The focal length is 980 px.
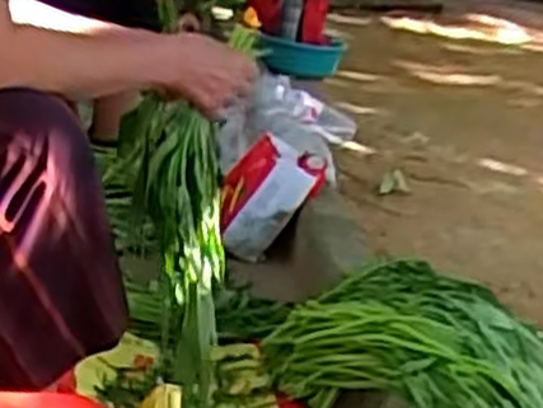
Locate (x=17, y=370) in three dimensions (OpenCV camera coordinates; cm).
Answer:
(-27.0, 17.7, 102.3)

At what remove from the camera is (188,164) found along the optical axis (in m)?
1.15

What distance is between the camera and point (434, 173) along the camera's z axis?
2.25 metres

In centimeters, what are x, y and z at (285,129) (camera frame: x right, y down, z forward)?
(3.2, -17.5, 230.9)

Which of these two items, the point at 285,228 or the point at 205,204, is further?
the point at 285,228

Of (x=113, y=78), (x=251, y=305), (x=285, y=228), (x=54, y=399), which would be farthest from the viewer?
(x=285, y=228)

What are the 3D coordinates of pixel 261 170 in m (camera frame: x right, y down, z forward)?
(-0.019, -0.059, 1.776)

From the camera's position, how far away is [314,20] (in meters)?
2.83

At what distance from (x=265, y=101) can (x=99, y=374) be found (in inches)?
40.10

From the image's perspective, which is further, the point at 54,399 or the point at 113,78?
the point at 113,78

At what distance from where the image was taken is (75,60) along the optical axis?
1.05m

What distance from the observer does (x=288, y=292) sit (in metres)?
1.80

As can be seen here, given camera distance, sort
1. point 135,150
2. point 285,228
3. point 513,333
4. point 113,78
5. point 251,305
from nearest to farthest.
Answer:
1. point 113,78
2. point 135,150
3. point 513,333
4. point 251,305
5. point 285,228

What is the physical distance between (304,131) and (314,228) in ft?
2.12

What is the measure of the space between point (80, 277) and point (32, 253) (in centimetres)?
6.0

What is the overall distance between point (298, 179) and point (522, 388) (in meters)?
0.61

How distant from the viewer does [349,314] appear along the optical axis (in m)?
1.23

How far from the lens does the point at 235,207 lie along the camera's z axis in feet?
5.95

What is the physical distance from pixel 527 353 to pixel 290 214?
0.55 m

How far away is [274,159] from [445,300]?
53.7cm

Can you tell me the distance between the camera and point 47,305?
0.99m

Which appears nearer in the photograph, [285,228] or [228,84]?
[228,84]

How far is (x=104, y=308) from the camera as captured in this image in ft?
3.31
